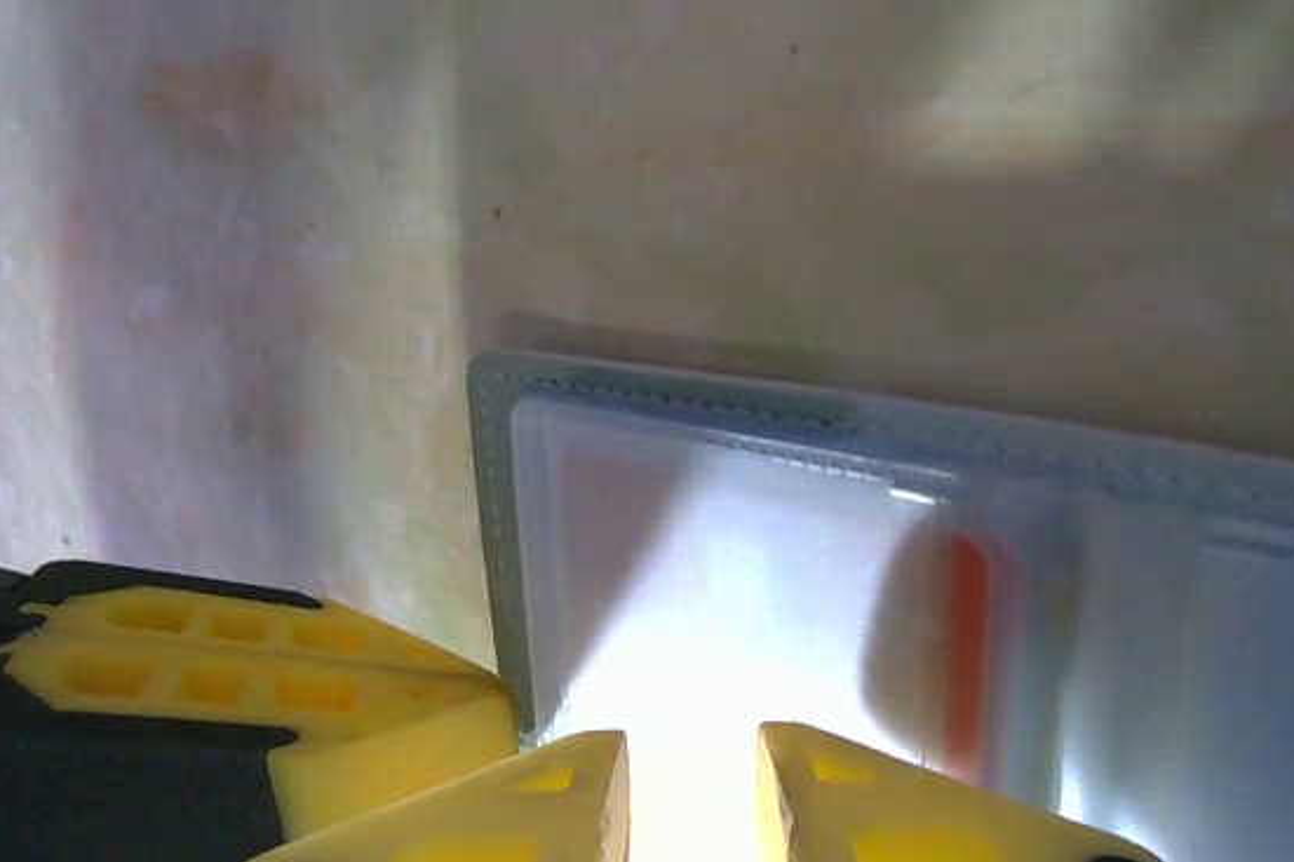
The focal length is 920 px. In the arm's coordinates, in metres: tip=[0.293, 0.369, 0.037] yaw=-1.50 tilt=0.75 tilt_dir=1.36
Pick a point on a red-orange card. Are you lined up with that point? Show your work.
Red-orange card: pixel (968, 644)
Going straight down, the gripper lands at: (812, 684)
Gap right in the image ≈ 0.020 m
Gap up in the image ≈ 0.013 m
Image right, in the arm's axes = (cos(yaw), sin(yaw)) = (cos(-1.50), sin(-1.50)) = (0.071, -0.997)
Image up, in the arm's axes = (-sin(yaw), cos(yaw)) = (0.997, 0.071)
Move = gap right * image right + gap up * image up = 0.020 * (0.071, -0.997) + 0.013 * (0.997, 0.071) = (0.014, -0.019) m
Target = tip + move = (0.293, 0.369) + (0.014, -0.019) = (0.307, 0.350) m
Length of the move = sqrt(0.014^2 + (-0.019)^2) = 0.024 m
Lined up (within 0.02 m)? 0.024 >= 0.02, so no
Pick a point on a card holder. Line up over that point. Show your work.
Card holder: pixel (625, 395)
Going straight down, the gripper lands at: (812, 684)
Gap right in the image ≈ -0.028 m
Gap up in the image ≈ 0.032 m
Image right, in the arm's axes = (cos(yaw), sin(yaw)) = (cos(-1.50), sin(-1.50)) = (0.071, -0.997)
Image up, in the arm's axes = (-sin(yaw), cos(yaw)) = (0.997, 0.071)
Move = gap right * image right + gap up * image up = -0.028 * (0.071, -0.997) + 0.032 * (0.997, 0.071) = (0.030, 0.030) m
Target = tip + move = (0.293, 0.369) + (0.030, 0.030) = (0.323, 0.399) m
Length of the move = sqrt(0.030^2 + 0.030^2) = 0.042 m
Lined up already (within 0.02 m)? 0.042 >= 0.02, so no
